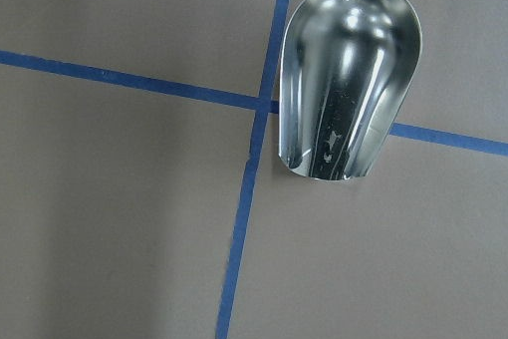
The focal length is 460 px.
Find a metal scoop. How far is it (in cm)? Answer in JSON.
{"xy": [351, 95], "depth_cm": 33.0}
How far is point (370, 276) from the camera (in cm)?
36.2
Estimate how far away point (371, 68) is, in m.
0.324
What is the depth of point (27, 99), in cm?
35.2
